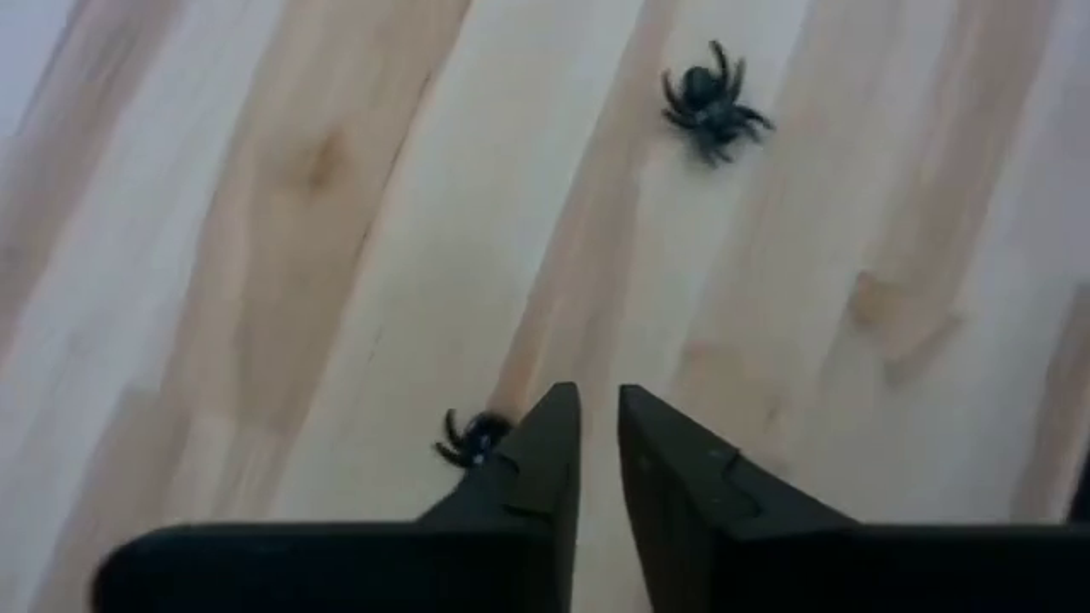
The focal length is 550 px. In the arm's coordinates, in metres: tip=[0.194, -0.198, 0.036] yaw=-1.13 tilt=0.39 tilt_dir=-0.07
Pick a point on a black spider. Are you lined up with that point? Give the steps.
Black spider: at (470, 443)
Where the gripper would land: (556, 379)
Offset right in the image ≈ -0.023 m
Offset up in the image ≈ -0.017 m
Image right, in the arm's axes = (cos(yaw), sin(yaw)) = (cos(-1.13), sin(-1.13)) = (0.427, -0.904)
Image up, in the arm's axes = (-sin(yaw), cos(yaw)) = (0.904, 0.427)
Move = offset right × image right + offset up × image up = -0.023 × (0.427, -0.904) + (-0.017) × (0.904, 0.427) = (-0.025, 0.014) m
New position = tip + move = (0.194, -0.198) + (-0.025, 0.014) = (0.169, -0.184) m
Distance to move = √((-0.025)² + 0.014²) = 0.029 m
Lined up (within 0.02 m)? 0.029 ≥ 0.02, so no
